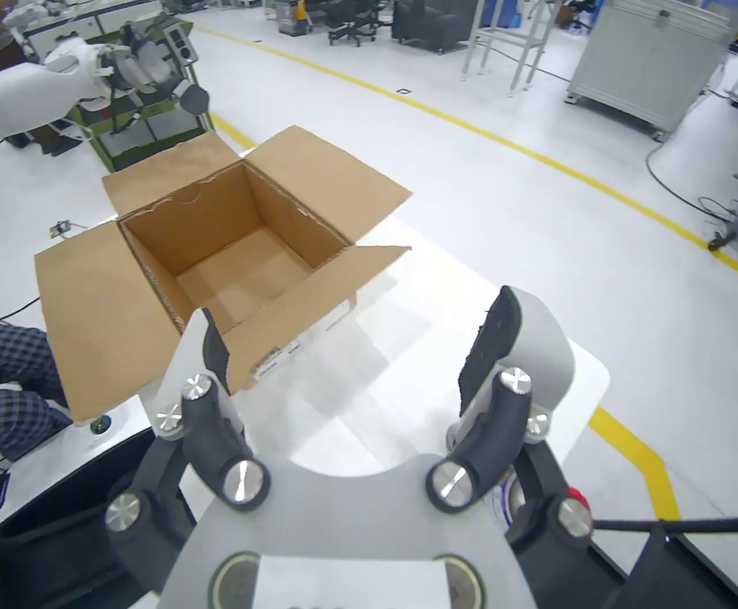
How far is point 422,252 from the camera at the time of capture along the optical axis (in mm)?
571

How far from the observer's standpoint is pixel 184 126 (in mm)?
1835

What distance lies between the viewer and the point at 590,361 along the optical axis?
429 millimetres

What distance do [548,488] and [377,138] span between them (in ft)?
7.79

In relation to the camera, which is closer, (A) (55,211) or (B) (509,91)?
(A) (55,211)

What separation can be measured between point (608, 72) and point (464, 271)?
10.242 ft

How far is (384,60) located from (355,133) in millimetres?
1830

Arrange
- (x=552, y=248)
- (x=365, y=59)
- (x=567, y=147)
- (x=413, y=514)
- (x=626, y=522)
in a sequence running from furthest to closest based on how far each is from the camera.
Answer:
1. (x=365, y=59)
2. (x=567, y=147)
3. (x=552, y=248)
4. (x=626, y=522)
5. (x=413, y=514)

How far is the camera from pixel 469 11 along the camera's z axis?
3.01m

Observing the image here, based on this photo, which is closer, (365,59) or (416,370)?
(416,370)

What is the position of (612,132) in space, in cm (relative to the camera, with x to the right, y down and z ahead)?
(224.7, -139.6, 215.2)

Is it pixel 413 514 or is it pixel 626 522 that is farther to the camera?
pixel 626 522

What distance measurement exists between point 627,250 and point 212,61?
4606mm

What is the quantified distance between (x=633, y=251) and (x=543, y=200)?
572 mm

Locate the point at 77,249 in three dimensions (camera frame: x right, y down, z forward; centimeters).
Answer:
(-40.2, -6.2, 37.7)

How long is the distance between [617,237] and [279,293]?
76.17 inches

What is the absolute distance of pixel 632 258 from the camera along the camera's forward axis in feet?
4.51

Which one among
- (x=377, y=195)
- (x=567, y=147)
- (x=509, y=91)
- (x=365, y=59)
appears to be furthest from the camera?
(x=365, y=59)

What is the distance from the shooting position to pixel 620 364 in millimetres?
1063

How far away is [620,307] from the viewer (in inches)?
47.80

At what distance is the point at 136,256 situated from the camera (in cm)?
38.0

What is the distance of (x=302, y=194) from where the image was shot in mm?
427

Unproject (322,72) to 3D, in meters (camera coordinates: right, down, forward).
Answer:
(-0.367, -2.397, 2.896)
